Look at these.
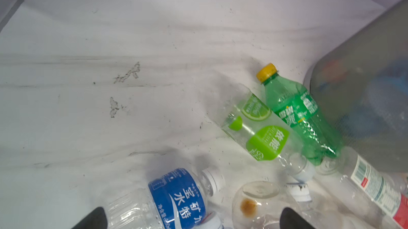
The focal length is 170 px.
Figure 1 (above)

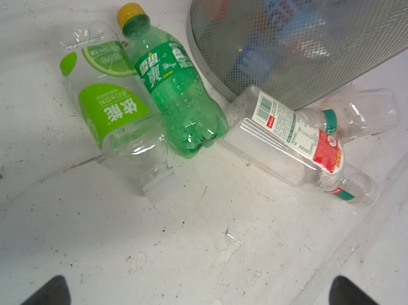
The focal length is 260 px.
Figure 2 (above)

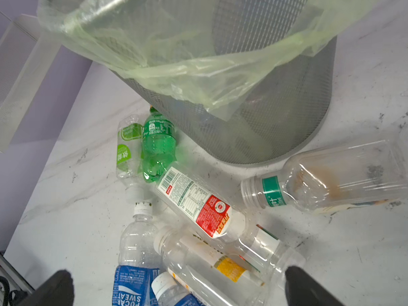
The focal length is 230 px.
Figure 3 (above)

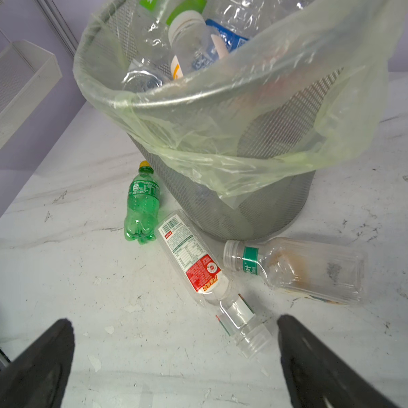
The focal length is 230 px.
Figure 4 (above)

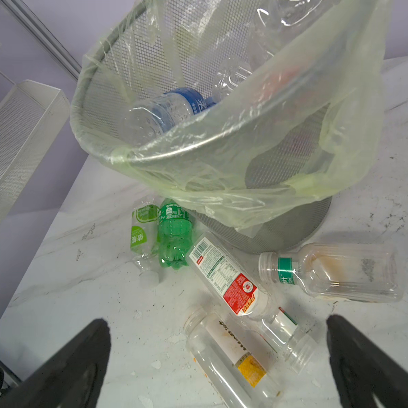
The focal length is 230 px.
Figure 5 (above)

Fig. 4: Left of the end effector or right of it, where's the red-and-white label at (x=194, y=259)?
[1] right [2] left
[1] right
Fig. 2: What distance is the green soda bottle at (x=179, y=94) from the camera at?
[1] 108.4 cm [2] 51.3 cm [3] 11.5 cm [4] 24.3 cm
[4] 24.3 cm
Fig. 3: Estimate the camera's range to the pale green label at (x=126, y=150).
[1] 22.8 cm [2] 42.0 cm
[2] 42.0 cm
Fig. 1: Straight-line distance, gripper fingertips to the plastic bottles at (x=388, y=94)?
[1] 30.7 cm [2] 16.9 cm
[1] 30.7 cm
